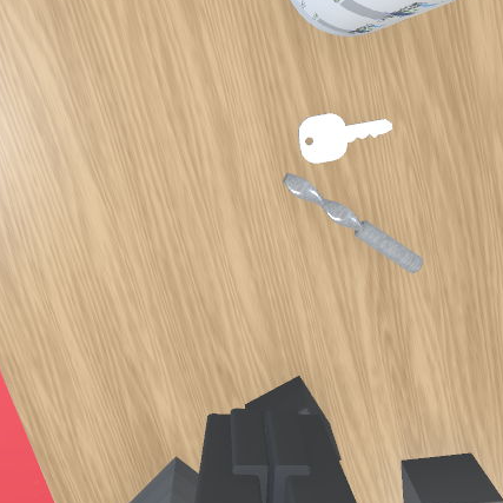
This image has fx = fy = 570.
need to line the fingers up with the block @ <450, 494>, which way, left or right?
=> It's right for the block @ <450, 494>.
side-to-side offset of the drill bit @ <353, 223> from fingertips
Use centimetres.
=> Probably 6.1 cm right.
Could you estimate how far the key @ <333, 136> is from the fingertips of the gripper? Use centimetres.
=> 20.2 cm from the fingertips.
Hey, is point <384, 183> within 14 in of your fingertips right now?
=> Yes
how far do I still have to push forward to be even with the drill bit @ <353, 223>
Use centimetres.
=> The drill bit @ <353, 223>: 18.6 cm.
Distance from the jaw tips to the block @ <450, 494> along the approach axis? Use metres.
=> 0.154 m or so.
